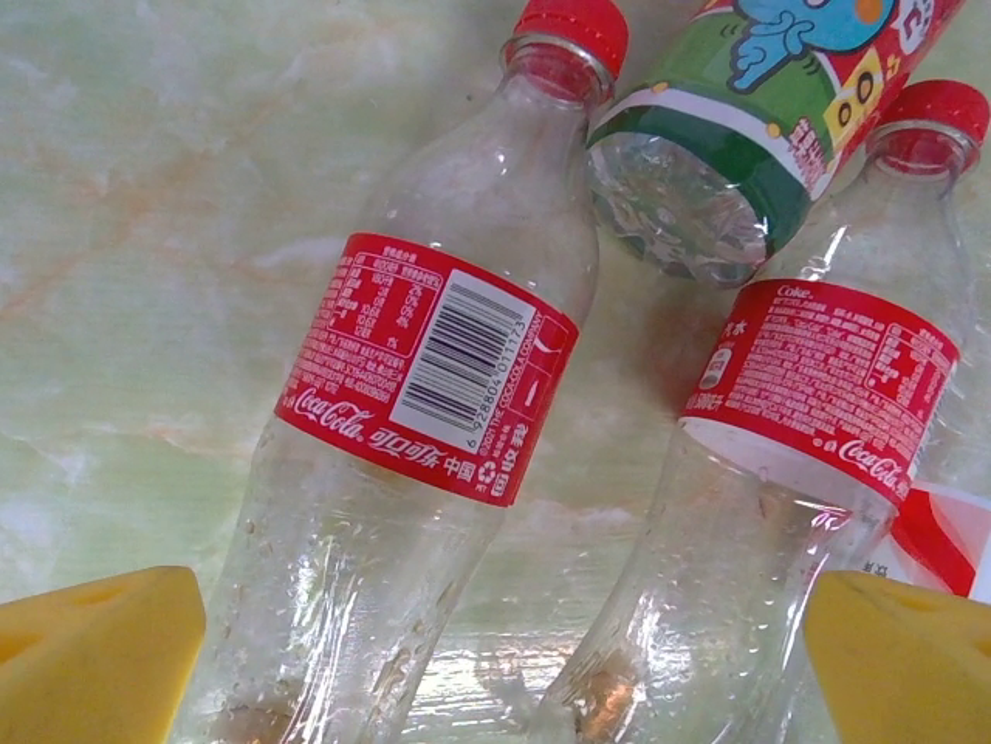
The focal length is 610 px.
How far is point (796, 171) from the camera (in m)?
0.147
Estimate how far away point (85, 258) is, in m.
0.164
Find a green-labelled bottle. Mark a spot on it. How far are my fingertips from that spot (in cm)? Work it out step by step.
Where the fingertips would meet: at (502, 562), depth ≈ 9.5 cm
Green-labelled bottle: at (697, 171), depth ≈ 14.6 cm
Forward = object depth - fingertip depth = 14.6 - 9.5 = 5.1 cm
Right of the fingertips ≈ 4.7 cm
Down from the fingertips ≈ -7.8 cm
Straight-line distance = √(forward² + right² + down²) = √(5.1² + 4.7² + (-7.8)²) = 10.4 cm
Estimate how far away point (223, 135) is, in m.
0.172
